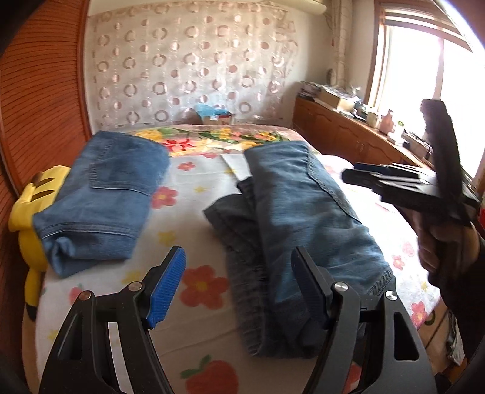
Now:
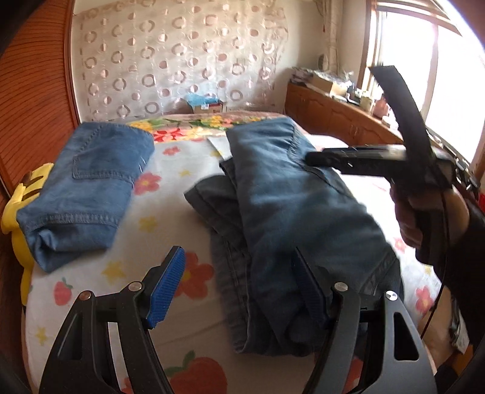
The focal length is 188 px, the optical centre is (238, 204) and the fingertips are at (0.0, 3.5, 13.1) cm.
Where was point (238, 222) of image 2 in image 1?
[254, 241]
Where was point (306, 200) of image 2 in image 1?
[319, 222]
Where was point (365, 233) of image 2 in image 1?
[366, 254]
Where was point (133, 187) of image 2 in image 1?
[150, 200]
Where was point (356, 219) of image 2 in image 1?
[360, 241]
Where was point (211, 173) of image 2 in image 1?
[227, 192]
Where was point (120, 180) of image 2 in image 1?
[138, 193]
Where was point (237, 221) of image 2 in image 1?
[253, 240]
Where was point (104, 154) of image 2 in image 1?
[123, 166]
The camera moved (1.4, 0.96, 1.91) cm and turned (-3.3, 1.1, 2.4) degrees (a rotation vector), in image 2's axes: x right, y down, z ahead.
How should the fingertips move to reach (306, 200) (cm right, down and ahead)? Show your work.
Same point in image 1: (319, 222)
Lens distortion: too large to triangulate
Estimated depth ≈ 13.9 cm
Right of the camera ≈ 5.3 cm
Down from the camera ≈ -0.3 cm
Offset = (right, down, depth) - fingertips = (5.3, -0.3, 13.9) - (0.0, 3.5, 13.1) = (5.3, -3.8, 0.8) cm
Would closing now pinch that exact spot? no
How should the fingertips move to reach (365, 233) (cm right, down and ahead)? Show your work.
Same point in image 1: (366, 254)
Lens distortion: too large to triangulate
Estimated depth ≈ 11.8 cm
Right of the camera ≈ 9.7 cm
Down from the camera ≈ 2.2 cm
Offset = (right, down, depth) - fingertips = (9.7, 2.2, 11.8) - (0.0, 3.5, 13.1) = (9.7, -1.3, -1.3) cm
Would closing now pinch that exact spot? no
